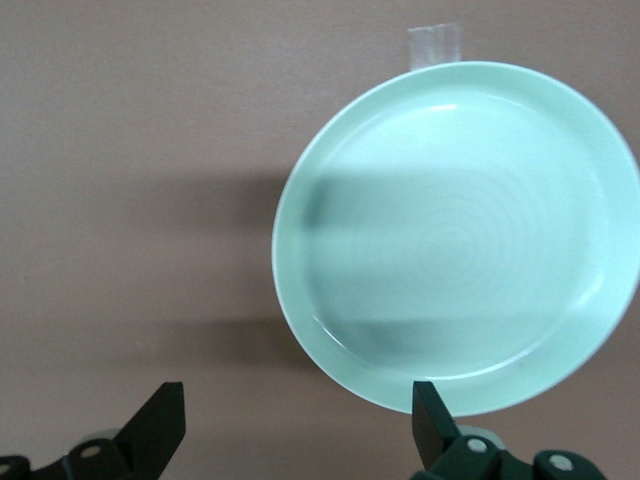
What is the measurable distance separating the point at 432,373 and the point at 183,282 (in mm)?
154

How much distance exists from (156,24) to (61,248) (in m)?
0.130

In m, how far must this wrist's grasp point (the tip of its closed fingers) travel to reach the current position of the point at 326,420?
0.091

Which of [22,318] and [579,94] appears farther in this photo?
[22,318]

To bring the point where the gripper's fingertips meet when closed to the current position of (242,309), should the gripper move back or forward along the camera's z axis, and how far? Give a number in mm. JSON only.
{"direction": "forward", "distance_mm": 58}

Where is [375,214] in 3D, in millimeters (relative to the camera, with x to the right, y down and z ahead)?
(28, -16, 205)

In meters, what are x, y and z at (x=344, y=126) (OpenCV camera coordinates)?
(0.011, -0.058, 0.191)

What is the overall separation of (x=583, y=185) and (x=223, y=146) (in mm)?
186

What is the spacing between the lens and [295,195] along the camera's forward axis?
0.652ft

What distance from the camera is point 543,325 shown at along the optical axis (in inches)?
8.63

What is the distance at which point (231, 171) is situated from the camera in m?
0.202

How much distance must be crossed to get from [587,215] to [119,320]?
266 millimetres

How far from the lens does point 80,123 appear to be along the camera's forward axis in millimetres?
197

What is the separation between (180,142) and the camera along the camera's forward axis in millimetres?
198

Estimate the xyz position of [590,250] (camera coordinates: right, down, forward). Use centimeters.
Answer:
(14.3, 0.3, 20.6)

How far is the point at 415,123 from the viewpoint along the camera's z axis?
0.193 metres

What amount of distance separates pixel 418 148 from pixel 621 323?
15.7cm

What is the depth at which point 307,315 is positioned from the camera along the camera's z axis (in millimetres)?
216

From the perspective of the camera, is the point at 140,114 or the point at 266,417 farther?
the point at 266,417

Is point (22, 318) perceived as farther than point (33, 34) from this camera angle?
Yes

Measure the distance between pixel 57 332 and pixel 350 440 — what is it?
0.190 metres

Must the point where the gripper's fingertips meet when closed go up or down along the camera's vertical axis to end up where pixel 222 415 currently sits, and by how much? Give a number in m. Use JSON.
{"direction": "down", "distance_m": 0.045}

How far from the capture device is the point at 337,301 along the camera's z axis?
8.59 inches

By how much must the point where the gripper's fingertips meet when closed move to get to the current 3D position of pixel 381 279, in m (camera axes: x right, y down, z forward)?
(0.043, -0.043, 0.051)

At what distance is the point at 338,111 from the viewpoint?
0.193 meters
